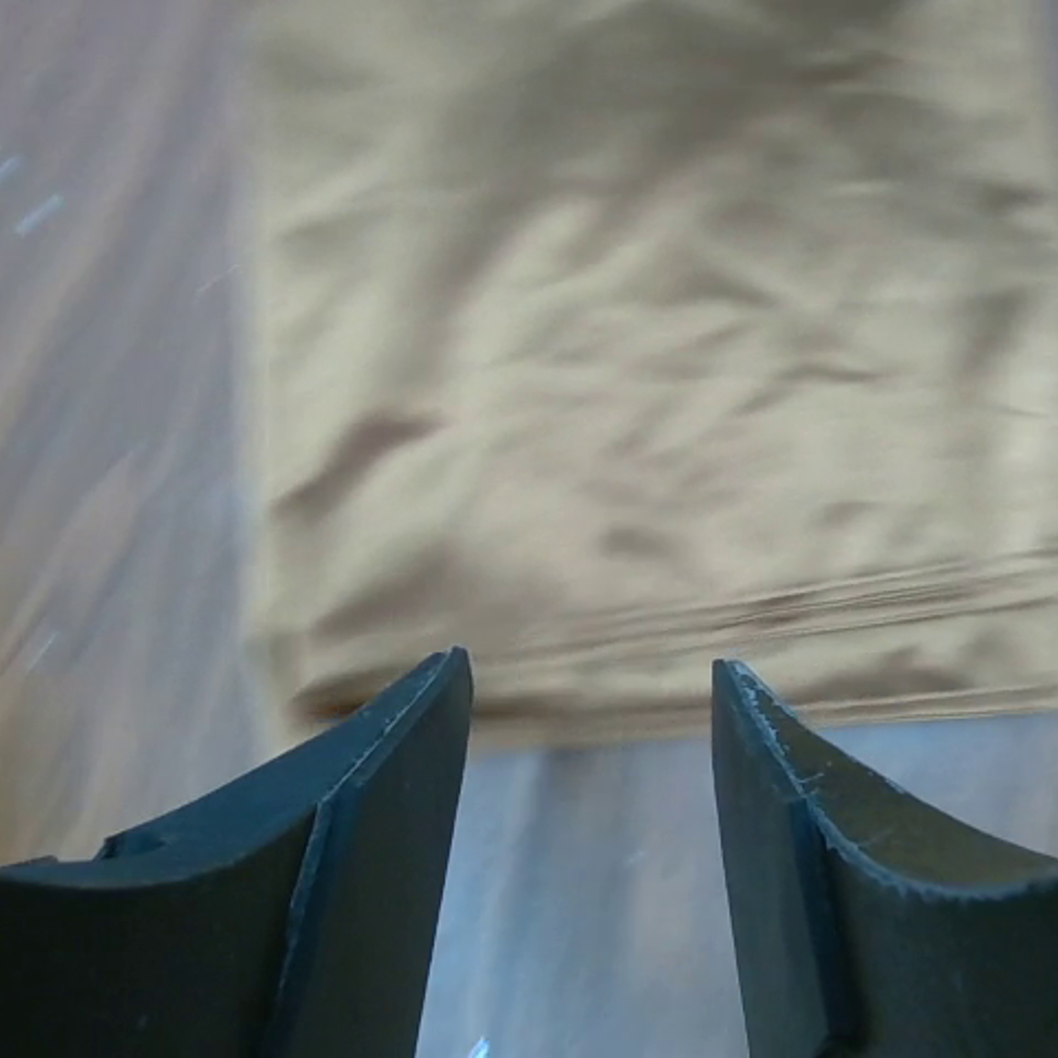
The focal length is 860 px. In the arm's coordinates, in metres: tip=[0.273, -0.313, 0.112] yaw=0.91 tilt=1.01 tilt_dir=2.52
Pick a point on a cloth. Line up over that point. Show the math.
Cloth: pixel (677, 342)
Going straight down, the gripper lands at: (618, 680)
Gap right in the image ≈ 0.017 m
Gap up in the image ≈ 0.099 m
Image right, in the arm's axes = (cos(yaw), sin(yaw)) = (cos(0.91), sin(0.91)) = (0.614, 0.790)
Image up, in the arm's axes = (-sin(yaw), cos(yaw)) = (-0.790, 0.614)
Move = gap right × image right + gap up × image up = 0.017 × (0.614, 0.790) + 0.099 × (-0.790, 0.614) = (-0.068, 0.074) m
New position = tip + move = (0.273, -0.313) + (-0.068, 0.074) = (0.205, -0.239) m
Distance to move = √((-0.068)² + 0.074²) = 0.100 m
Lined up before moving (within 0.02 m)? 0.100 ≥ 0.02, so no
